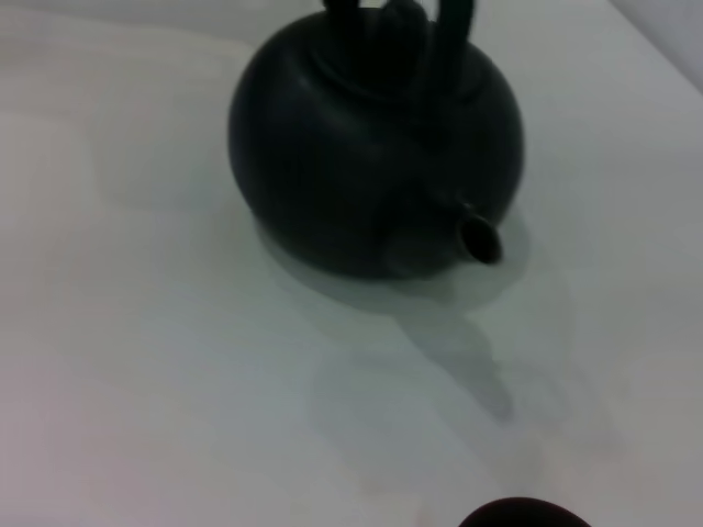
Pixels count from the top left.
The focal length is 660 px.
What depth does the camera see the point at (505, 339) at?
Answer: 29.1 centimeters
What depth does the camera see the point at (369, 89) at?
Answer: 24.8 centimeters
What depth does the camera see the point at (114, 89) at?
Answer: 36.5 centimeters
What depth does the camera see the point at (489, 215) at?
Answer: 26.8 centimeters
What depth does the camera see the point at (272, 148) at?
Answer: 26.1 centimeters
What depth does the camera see the point at (125, 118) at?
Answer: 35.0 centimeters
Quick sanity check: the point at (224, 499) more than 10 centimeters out from the camera?
Answer: yes
